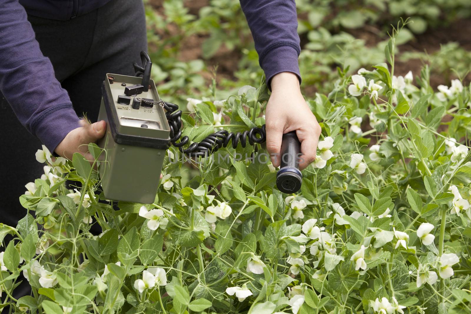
Please estimate the real-world length of the white pea flower at (239, 292), taking its longest visible dimension. Use cm. It's 4.0 centimeters long.
Test: the white pea flower at (239, 292) width greater than 4 centimeters? No.
I need the length of the olive green metal case at (131, 142). Use cm. Approximately 17.8 centimeters.
Width of the olive green metal case at (131, 142) please. Use cm. I'd say 10.0 centimeters.
How far do you reckon the white pea flower at (239, 292) is from the olive green metal case at (131, 142) (cm)? They're about 27.0 centimeters apart.
